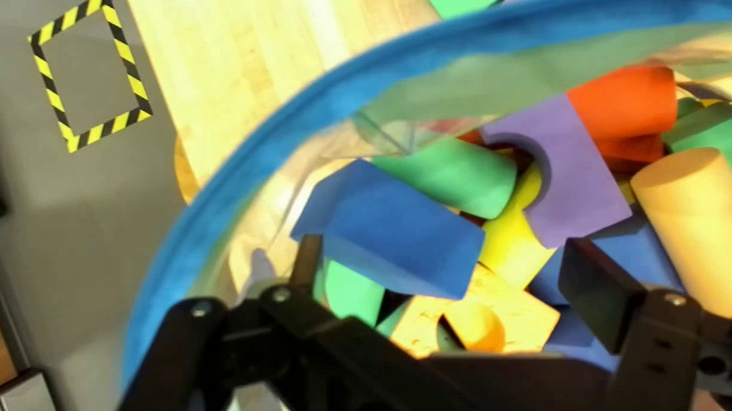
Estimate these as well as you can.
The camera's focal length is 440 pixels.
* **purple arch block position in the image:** [584, 173]
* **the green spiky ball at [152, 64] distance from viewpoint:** Not in view.
